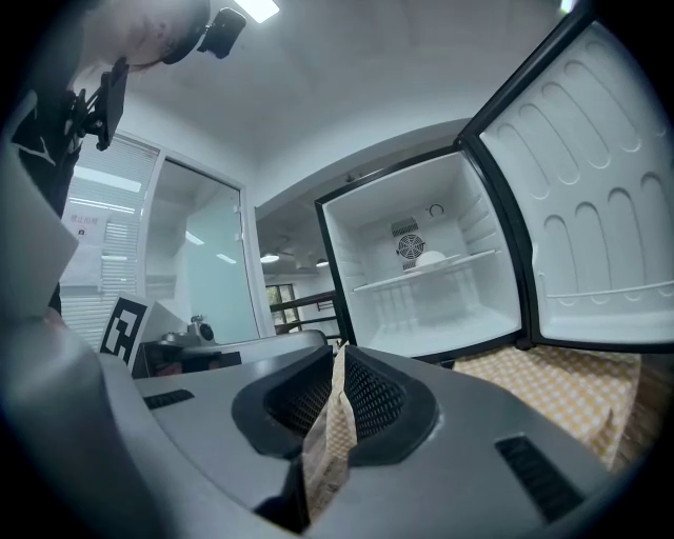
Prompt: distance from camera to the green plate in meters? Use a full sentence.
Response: I can't spot any green plate.

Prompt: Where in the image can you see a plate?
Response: (434,259)

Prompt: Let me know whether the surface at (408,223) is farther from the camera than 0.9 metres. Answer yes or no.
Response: No

